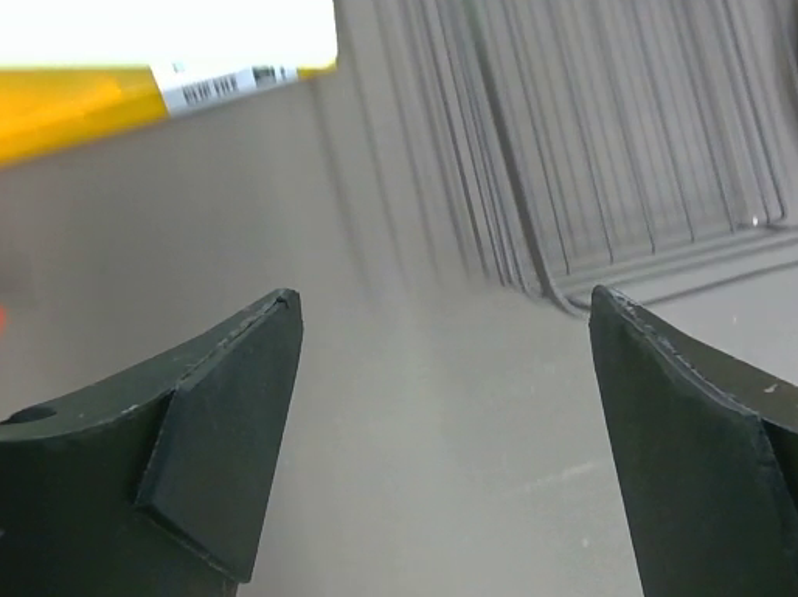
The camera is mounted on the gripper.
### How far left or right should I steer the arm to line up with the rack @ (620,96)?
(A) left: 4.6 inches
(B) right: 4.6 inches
(B) right: 4.6 inches

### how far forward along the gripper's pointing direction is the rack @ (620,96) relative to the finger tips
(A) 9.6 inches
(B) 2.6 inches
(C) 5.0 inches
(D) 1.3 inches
(A) 9.6 inches

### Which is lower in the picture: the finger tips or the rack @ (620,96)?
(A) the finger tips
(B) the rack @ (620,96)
(A) the finger tips

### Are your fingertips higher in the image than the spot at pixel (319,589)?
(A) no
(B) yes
(B) yes

